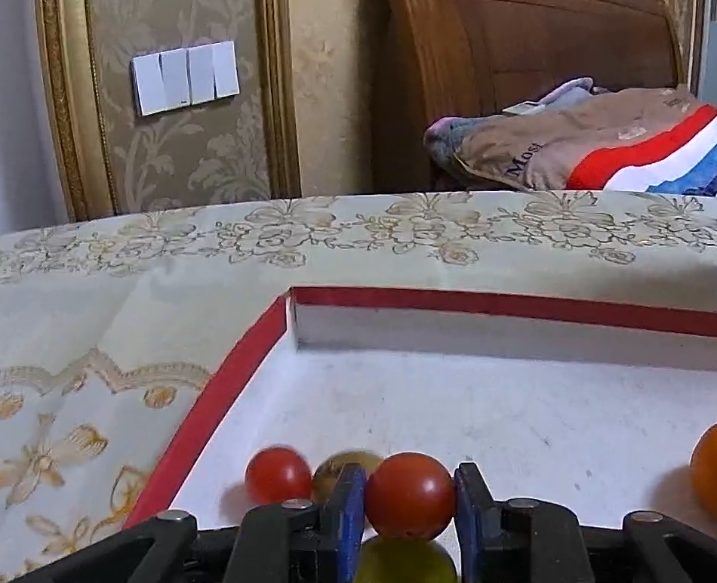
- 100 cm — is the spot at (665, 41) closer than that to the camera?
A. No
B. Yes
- A.
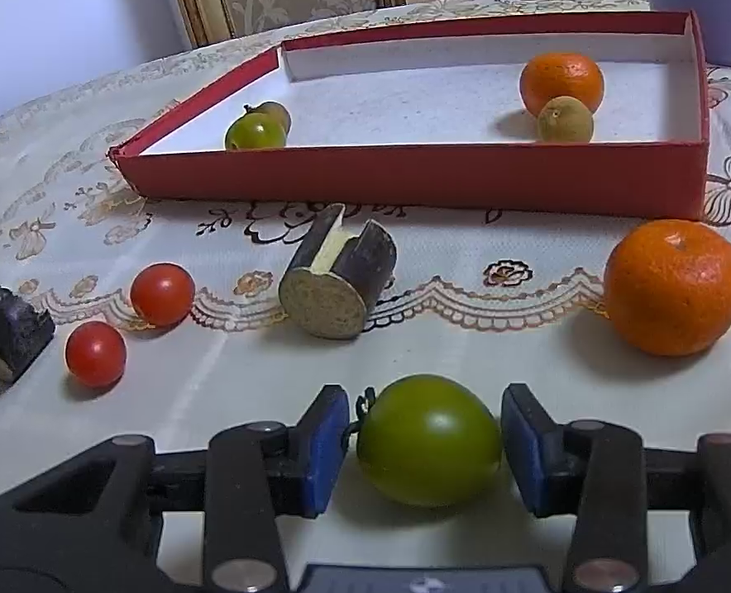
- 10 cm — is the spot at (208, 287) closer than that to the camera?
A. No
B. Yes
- A.
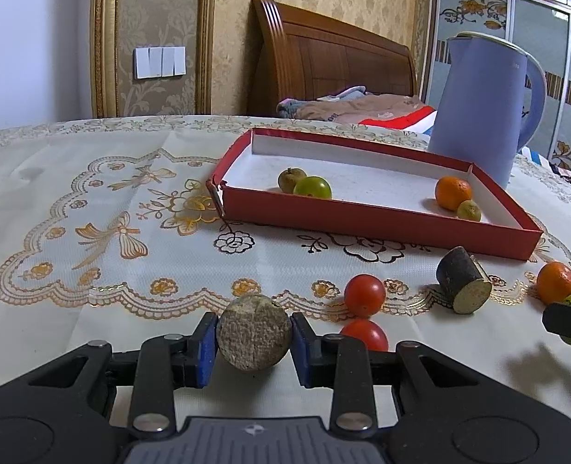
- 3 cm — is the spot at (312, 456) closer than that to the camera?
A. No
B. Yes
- A.
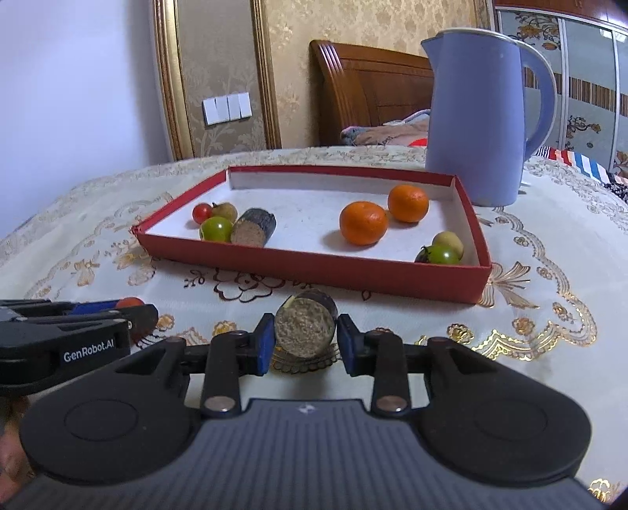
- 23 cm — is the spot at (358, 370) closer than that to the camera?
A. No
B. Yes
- B.
